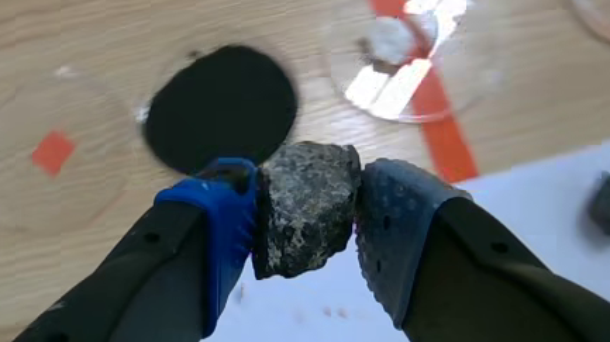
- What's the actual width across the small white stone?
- About 23 mm.
